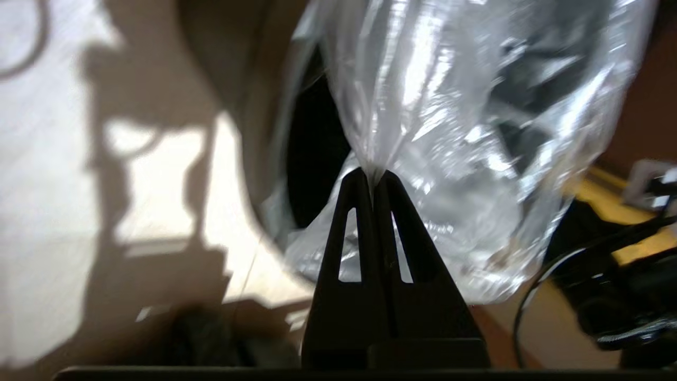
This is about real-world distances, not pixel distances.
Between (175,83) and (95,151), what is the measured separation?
109 mm

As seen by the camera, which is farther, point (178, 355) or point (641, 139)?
point (641, 139)

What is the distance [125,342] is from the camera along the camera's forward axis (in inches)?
20.96

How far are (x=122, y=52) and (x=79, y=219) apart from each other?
19.8 centimetres

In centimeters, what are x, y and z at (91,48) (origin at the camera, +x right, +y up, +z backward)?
(-22.2, 13.2, -31.1)

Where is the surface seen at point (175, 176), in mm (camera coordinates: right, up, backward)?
(-198, 21, -424)

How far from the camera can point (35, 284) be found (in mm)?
405

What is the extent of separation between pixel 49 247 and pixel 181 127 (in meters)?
0.203

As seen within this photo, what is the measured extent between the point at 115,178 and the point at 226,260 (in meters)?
0.217

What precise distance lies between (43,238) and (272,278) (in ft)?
1.147

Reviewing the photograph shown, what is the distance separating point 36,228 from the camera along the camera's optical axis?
14.59 inches

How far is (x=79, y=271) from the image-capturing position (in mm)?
426

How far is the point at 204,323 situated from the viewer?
52.3 centimetres

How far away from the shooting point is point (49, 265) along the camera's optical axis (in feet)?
1.315

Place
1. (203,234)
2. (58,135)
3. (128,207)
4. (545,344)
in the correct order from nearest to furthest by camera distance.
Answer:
(58,135), (128,207), (203,234), (545,344)

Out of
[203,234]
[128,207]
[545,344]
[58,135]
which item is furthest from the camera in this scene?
[545,344]

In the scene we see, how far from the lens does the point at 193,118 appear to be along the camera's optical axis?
0.396 metres

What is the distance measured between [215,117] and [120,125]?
3.87 inches

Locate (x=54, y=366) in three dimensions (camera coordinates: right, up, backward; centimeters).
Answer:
(-39.8, -24.5, -48.4)

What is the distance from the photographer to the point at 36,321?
43.3 centimetres

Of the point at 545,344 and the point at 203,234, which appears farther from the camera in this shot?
the point at 545,344

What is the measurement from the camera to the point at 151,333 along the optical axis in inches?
21.65

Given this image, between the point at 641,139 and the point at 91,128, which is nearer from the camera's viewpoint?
the point at 91,128
